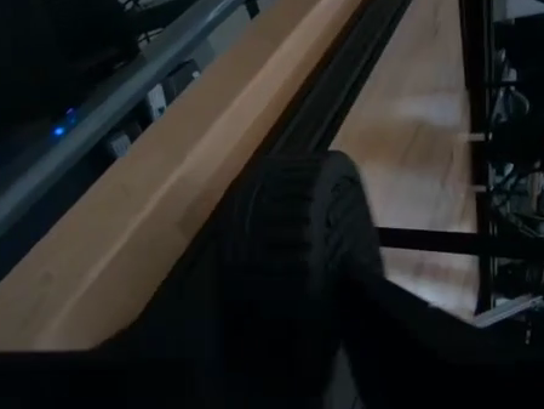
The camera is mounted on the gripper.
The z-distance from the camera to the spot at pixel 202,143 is 13.5 centimetres.
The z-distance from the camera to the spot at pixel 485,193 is 71.3 centimetres.
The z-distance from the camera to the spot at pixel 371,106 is 26.9 centimetres.
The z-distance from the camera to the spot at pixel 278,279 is 8.7 centimetres.
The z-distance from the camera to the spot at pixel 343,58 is 19.9 centimetres.
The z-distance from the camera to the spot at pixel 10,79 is 38.6 centimetres.
